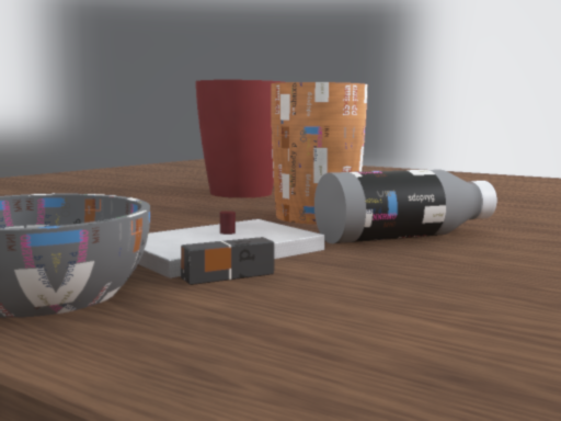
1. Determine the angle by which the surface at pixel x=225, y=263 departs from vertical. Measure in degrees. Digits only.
0
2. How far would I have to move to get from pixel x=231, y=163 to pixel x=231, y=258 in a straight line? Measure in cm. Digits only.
31.4
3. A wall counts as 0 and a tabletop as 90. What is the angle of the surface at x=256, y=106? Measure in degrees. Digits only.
5
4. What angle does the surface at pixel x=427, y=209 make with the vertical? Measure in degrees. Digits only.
2
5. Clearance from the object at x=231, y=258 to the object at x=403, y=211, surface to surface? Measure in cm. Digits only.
7.4
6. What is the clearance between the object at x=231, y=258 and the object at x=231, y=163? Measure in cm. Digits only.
28.8
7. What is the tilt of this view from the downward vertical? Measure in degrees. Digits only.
81
